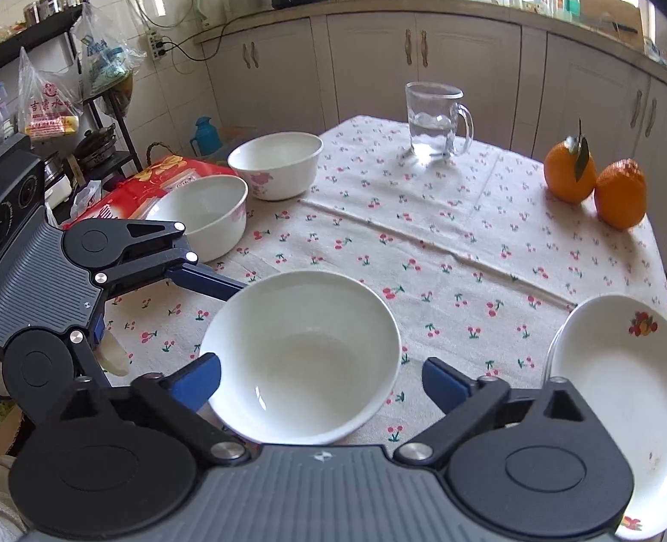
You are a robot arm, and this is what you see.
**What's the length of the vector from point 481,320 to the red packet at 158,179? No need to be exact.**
58 cm

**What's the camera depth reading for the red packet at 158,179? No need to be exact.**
53 cm

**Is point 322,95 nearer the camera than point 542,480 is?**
no

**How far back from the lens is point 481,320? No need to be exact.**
23 cm

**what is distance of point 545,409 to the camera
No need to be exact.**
6 cm

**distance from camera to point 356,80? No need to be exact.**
113 cm

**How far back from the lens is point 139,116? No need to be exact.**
129 cm

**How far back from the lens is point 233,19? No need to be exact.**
115 cm

